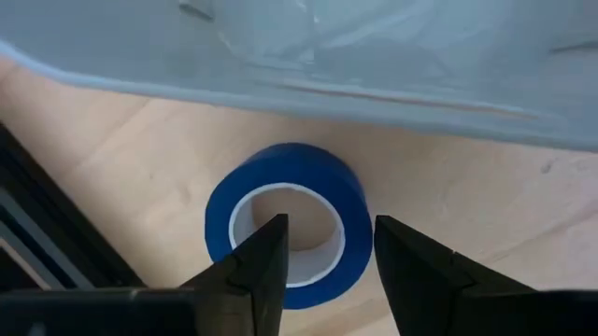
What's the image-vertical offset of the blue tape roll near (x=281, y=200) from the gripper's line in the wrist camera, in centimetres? up 0.2 centimetres
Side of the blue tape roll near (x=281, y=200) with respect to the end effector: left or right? left
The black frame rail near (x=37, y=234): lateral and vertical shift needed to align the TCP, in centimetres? left 11.8 centimetres, down 1.1 centimetres
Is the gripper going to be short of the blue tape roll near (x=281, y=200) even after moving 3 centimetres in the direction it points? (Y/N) N
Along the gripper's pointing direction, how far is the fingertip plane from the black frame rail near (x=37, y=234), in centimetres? 1.0 centimetres
